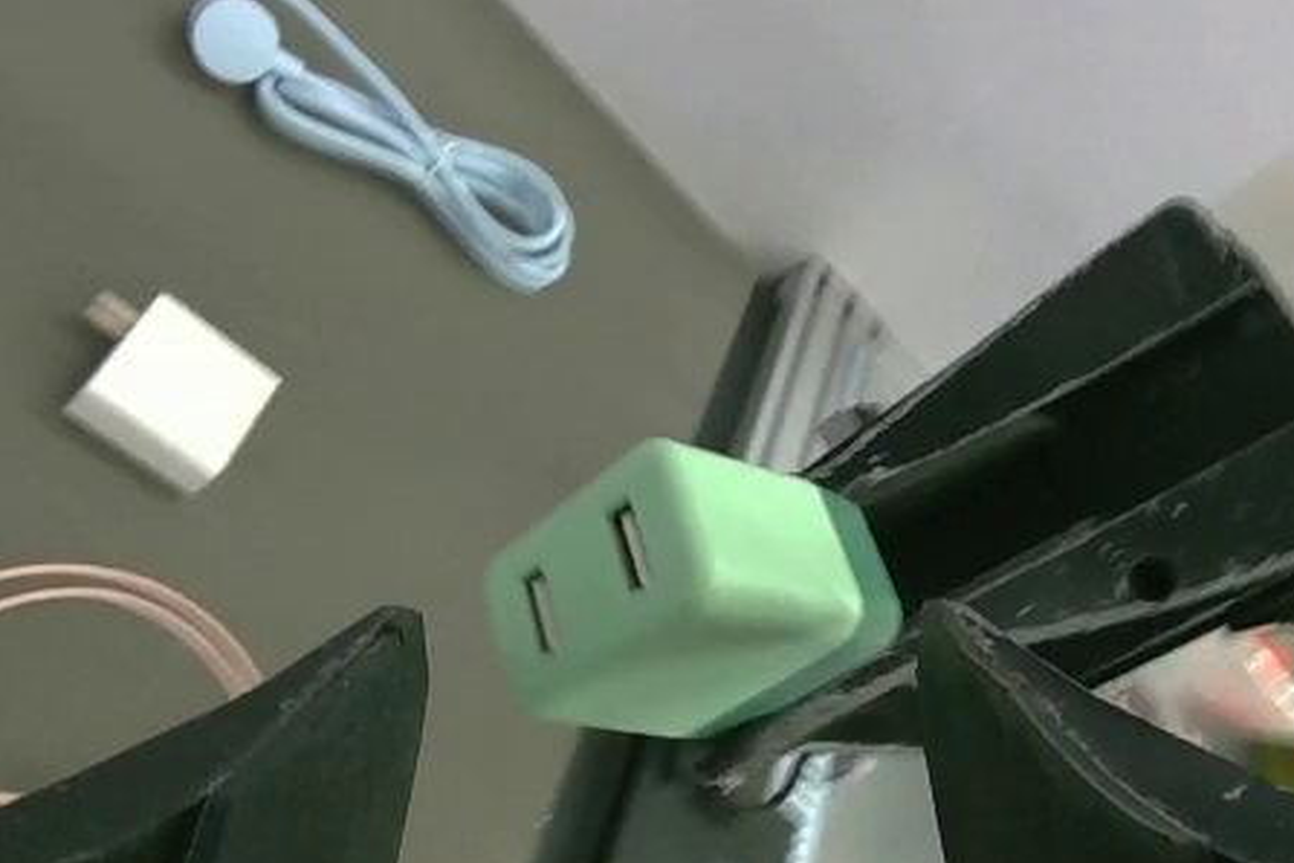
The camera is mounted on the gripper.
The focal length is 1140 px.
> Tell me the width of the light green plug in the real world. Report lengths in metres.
0.056 m or so.
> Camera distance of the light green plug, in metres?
Looks like 0.138 m.
